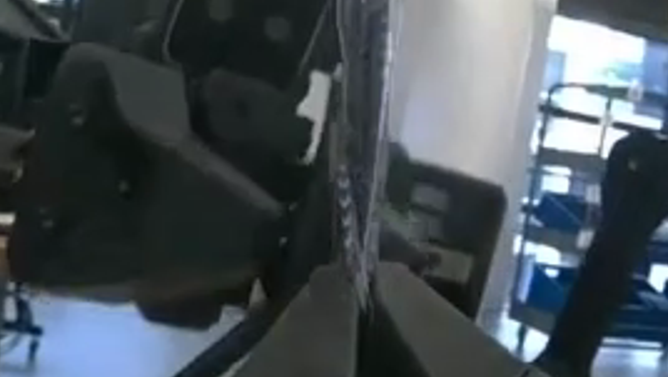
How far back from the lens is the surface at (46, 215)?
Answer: From the lens, the surface at (46, 215) is about 0.192 m away.
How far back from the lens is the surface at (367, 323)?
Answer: From the lens, the surface at (367, 323) is about 0.090 m away.
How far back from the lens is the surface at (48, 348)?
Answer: From the lens, the surface at (48, 348) is about 3.576 m away.
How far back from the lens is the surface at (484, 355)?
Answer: From the lens, the surface at (484, 355) is about 0.078 m away.
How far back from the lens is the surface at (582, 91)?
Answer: From the lens, the surface at (582, 91) is about 5.271 m away.
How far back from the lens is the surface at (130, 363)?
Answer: From the lens, the surface at (130, 363) is about 3.578 m away.
